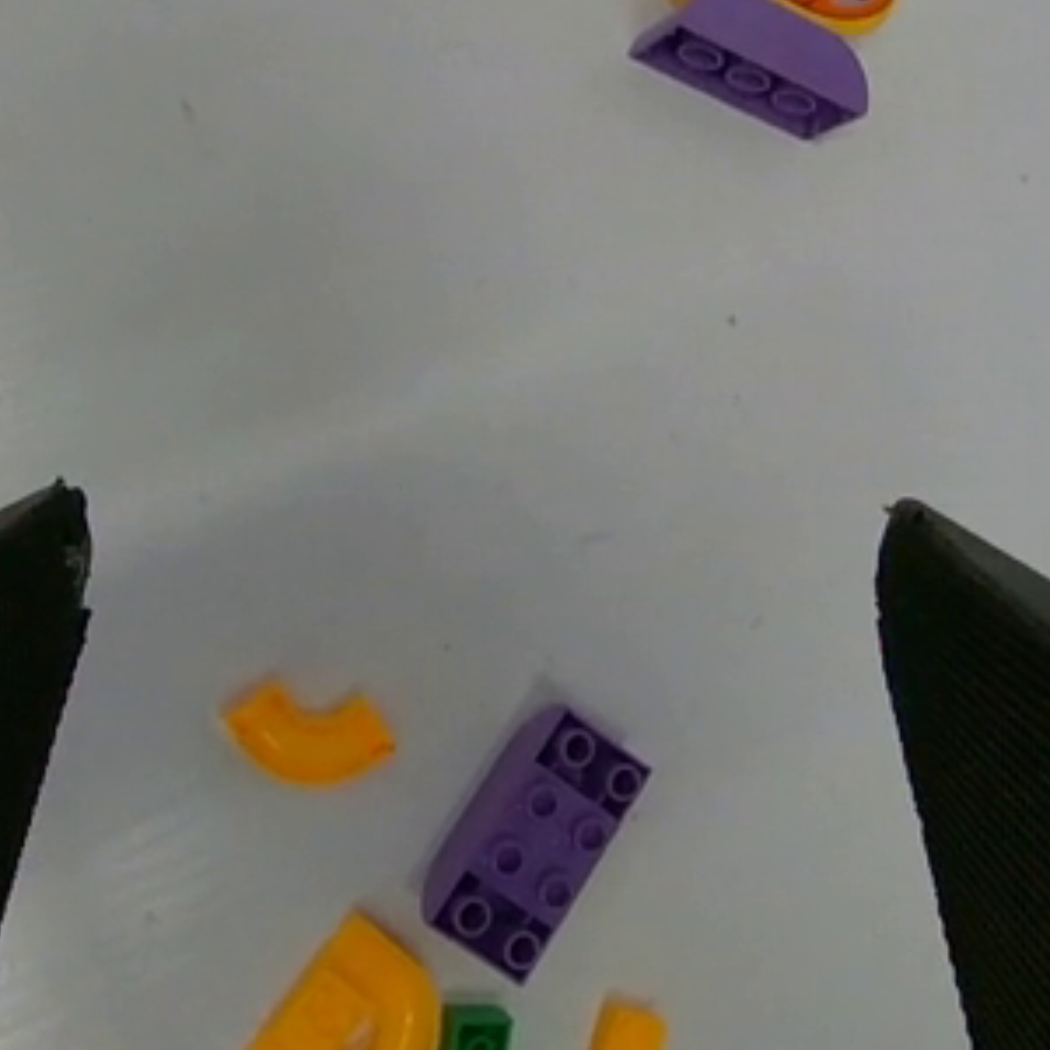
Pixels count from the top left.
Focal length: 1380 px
* **estimated 3D distance, the small green brick at (477, 1030) to the purple brick at (530, 838) (cm):** 5
* **longest extent of the purple brick at (530, 838) (cm):** 6
* **the purple brick at (530, 838) - width (cm):** 3
